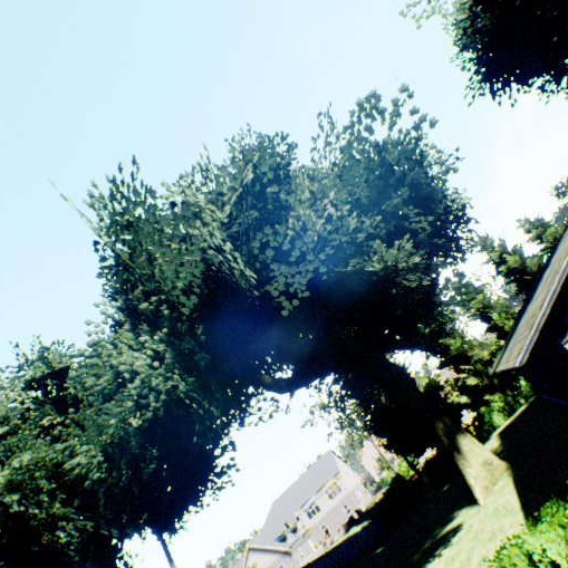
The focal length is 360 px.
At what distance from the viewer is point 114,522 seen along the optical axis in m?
28.6

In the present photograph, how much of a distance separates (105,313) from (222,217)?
30.5 ft

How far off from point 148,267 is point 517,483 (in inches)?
675

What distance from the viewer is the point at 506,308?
33919 millimetres

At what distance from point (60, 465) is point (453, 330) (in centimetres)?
3737

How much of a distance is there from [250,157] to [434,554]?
18561 mm

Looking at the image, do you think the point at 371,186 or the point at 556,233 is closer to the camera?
the point at 371,186

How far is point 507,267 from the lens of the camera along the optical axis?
3462cm

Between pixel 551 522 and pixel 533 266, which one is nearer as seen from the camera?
pixel 551 522

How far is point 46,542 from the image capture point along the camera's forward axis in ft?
80.3

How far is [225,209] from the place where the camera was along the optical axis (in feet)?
43.5

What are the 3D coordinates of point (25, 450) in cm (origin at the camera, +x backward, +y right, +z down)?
(-2895, -2065, 1334)

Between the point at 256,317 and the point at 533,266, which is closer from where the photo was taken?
the point at 256,317

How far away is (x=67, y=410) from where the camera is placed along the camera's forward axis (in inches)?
1307

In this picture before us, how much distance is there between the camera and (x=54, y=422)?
32348 millimetres

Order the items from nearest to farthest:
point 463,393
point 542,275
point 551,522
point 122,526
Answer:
1. point 551,522
2. point 542,275
3. point 122,526
4. point 463,393

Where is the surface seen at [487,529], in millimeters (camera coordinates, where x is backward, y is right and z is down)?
(-12628, 7609, 9202)

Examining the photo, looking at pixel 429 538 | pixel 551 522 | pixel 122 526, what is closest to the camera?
pixel 551 522

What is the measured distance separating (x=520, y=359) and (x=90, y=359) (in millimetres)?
18736

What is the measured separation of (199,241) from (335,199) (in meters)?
6.70

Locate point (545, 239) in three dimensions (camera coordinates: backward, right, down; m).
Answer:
(-34.76, 26.12, -4.43)

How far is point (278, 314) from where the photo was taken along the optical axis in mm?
15872

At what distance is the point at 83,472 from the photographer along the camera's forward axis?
25229 mm
